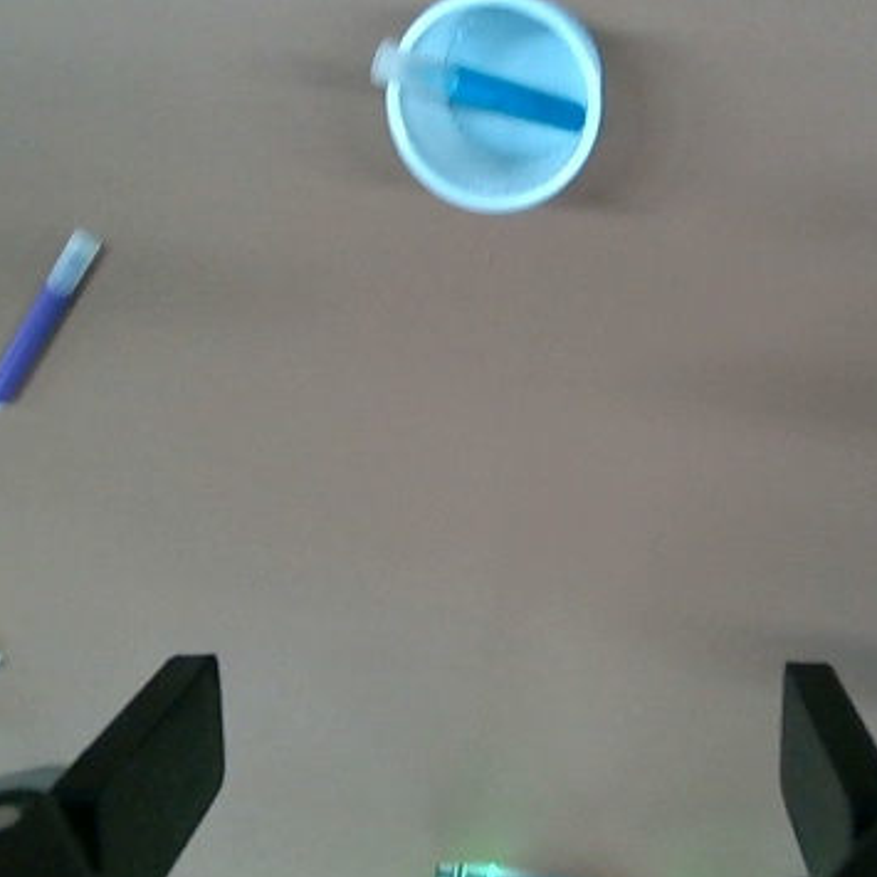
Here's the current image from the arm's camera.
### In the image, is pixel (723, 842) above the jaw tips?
no

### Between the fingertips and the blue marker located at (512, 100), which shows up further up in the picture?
the blue marker located at (512, 100)

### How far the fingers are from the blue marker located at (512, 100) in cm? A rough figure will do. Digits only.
32

